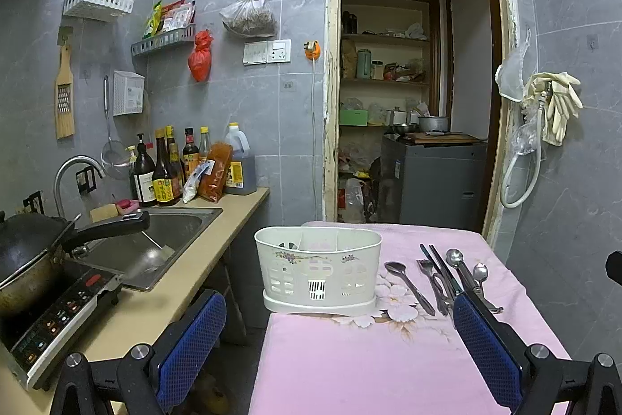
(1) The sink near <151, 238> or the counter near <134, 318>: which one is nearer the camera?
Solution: the counter
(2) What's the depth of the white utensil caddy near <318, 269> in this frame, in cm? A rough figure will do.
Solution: 38cm
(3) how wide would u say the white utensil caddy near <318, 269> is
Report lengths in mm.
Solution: 175mm
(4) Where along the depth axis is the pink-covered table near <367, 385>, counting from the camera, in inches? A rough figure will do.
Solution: 12in
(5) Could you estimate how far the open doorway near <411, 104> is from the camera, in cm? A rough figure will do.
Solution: 207cm
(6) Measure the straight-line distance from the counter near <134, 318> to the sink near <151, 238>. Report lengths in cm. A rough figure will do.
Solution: 44cm
